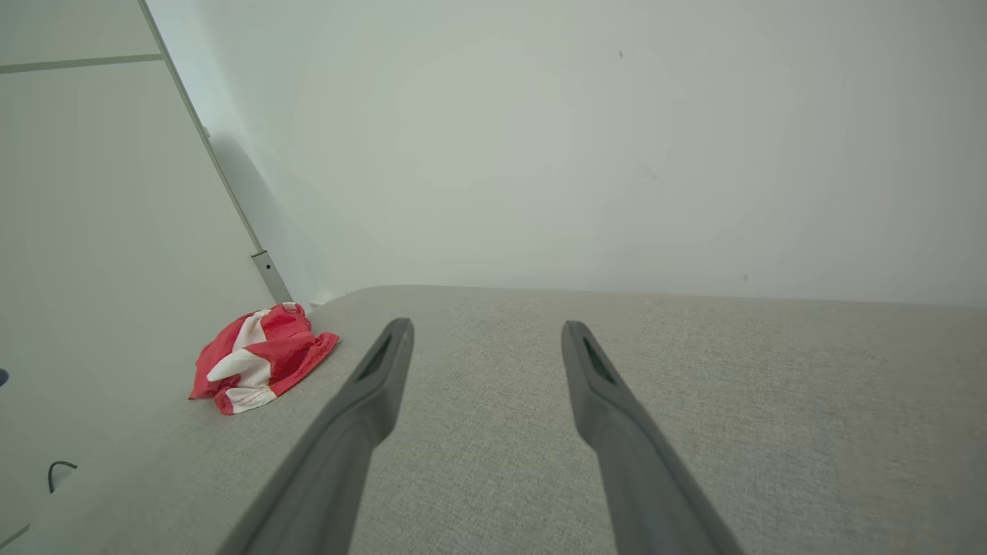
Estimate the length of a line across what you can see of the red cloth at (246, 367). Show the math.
Physical size ≈ 12.7 cm
Opposite edges: (211, 397), (305, 317)
Size in the image = √((305 - 211)² + (397 - 317)²) = 123 px
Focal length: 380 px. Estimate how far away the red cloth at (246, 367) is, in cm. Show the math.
Depth = focal length × physical size / size in the image = 380 × 12.7 / 123 = 39.2 cm
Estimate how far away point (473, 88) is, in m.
0.617
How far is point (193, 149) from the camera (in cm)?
87.4
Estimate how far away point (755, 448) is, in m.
0.188
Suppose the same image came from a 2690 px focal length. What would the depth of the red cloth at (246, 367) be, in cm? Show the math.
Depth = focal length × physical size / size in the image = 2690 × 12.7 / 123 = 277.7 cm
